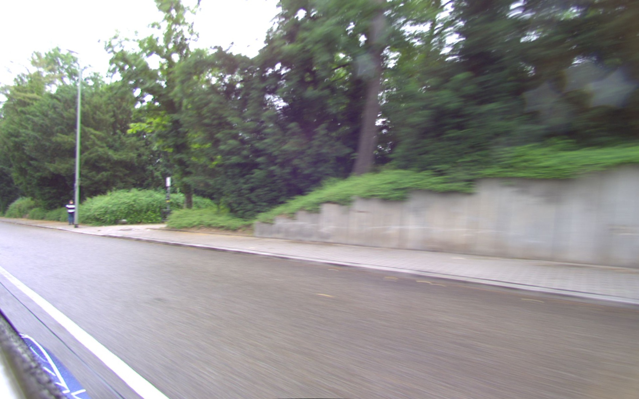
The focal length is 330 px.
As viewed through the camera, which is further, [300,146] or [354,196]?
[300,146]

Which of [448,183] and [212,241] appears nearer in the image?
[448,183]

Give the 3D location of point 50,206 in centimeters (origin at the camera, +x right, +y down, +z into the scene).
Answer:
(-2431, 72, 3057)

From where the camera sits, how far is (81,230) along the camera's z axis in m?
18.9

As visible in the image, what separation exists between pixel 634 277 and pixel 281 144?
30.0ft

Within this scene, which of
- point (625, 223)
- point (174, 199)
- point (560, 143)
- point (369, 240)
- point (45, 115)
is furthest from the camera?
point (45, 115)

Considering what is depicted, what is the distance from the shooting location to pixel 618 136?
6.37 metres

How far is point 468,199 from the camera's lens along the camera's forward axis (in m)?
7.35

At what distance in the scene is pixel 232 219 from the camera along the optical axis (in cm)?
1379

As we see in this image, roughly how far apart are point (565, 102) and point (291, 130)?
7.45 metres

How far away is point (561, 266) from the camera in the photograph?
6.04 metres

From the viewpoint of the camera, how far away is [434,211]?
25.7 ft

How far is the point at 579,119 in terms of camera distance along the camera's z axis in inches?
265

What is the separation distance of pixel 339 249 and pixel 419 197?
93.9 inches

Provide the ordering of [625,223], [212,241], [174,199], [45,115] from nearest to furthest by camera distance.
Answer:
[625,223] < [212,241] < [174,199] < [45,115]

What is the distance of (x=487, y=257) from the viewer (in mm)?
7014

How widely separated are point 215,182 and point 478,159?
10610mm

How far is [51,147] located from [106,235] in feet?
49.1

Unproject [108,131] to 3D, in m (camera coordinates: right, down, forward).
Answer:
(-16.51, -5.23, 26.66)

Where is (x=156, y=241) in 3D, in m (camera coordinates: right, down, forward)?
(-5.71, 1.51, 12.02)

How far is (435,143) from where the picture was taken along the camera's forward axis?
7739 mm

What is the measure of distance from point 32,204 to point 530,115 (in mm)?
48089

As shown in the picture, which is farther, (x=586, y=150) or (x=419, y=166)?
(x=419, y=166)
